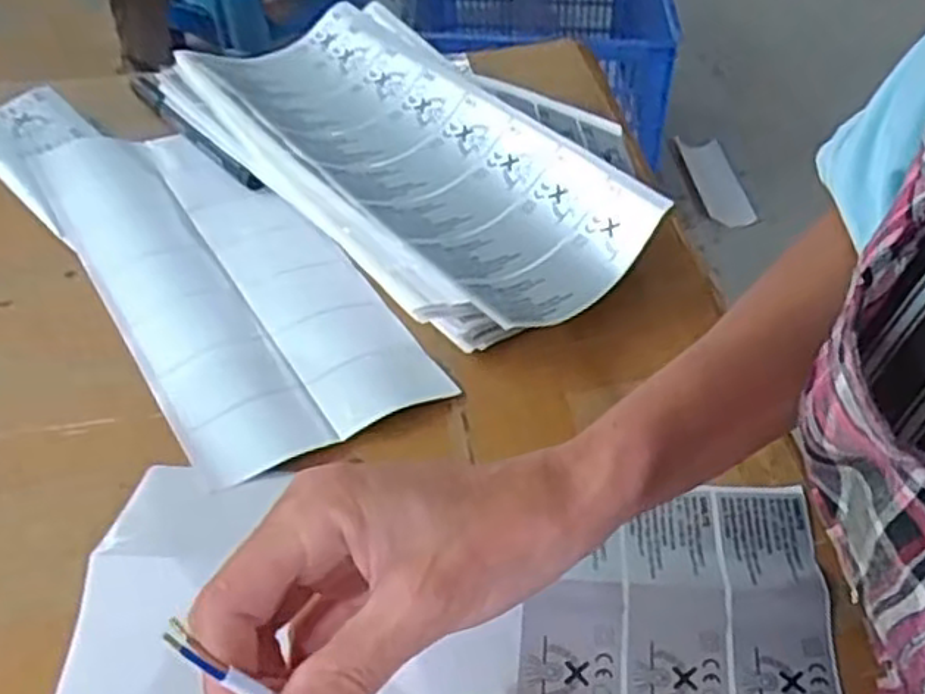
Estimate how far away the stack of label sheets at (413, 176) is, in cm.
53.1
